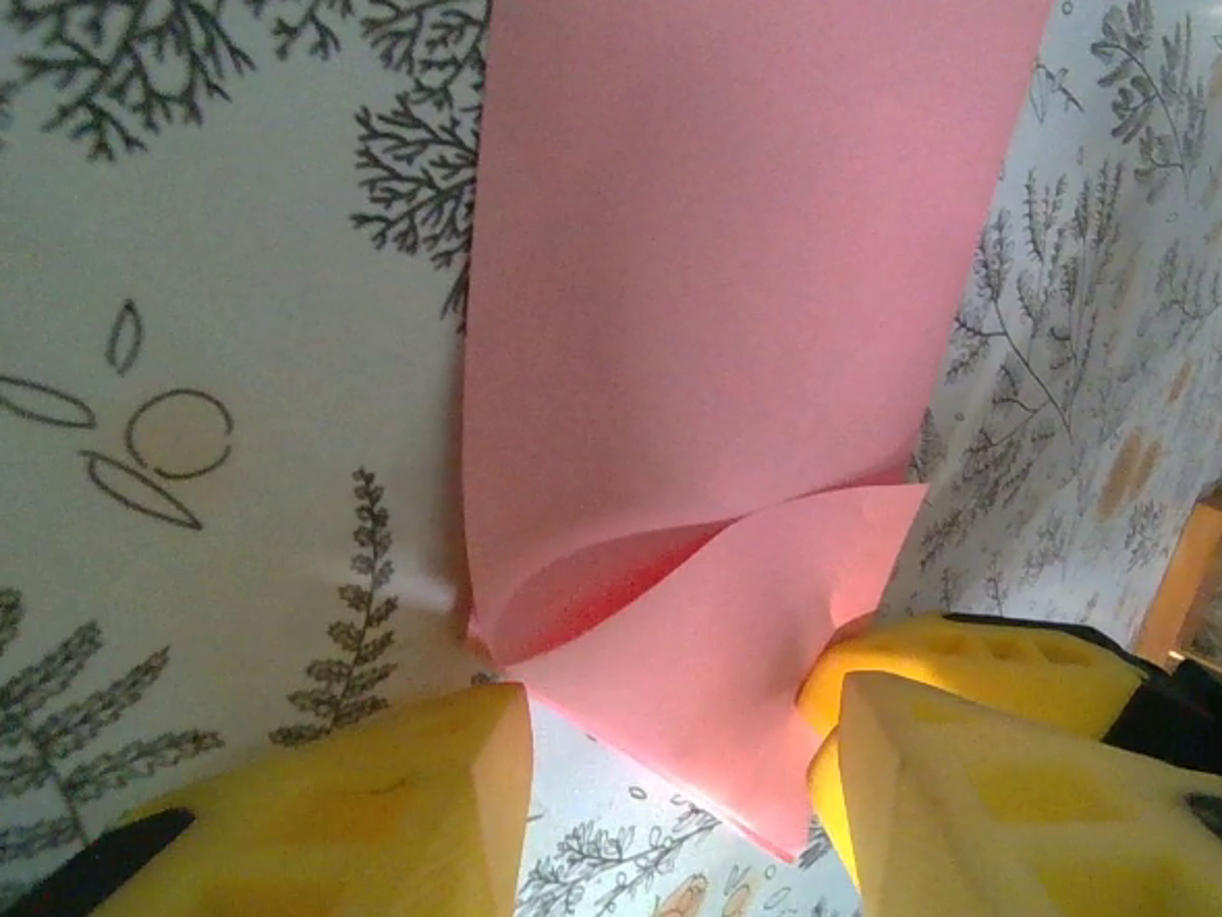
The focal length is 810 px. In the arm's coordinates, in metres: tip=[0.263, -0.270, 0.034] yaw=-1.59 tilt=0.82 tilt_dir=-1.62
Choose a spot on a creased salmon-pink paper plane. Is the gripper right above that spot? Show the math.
Creased salmon-pink paper plane: at (750, 123)
Where the gripper would land: (586, 645)
Error right in the image ≈ 0.030 m
Error up in the image ≈ 0.061 m
Image right, in the arm's axes = (cos(yaw), sin(yaw)) = (cos(-1.59), sin(-1.59)) = (-0.019, -1.000)
Image up, in the arm's axes = (-sin(yaw), cos(yaw)) = (1.000, -0.019)
Move = error right × image right + error up × image up = 0.030 × (-0.019, -1.000) + 0.061 × (1.000, -0.019) = (0.060, -0.031) m
Goal = tip + move = (0.263, -0.270) + (0.060, -0.031) = (0.323, -0.301) m
Distance to move = √(0.060² + (-0.031)²) = 0.068 m
Lined up (within 0.02 m)? 0.068 ≥ 0.02, so no
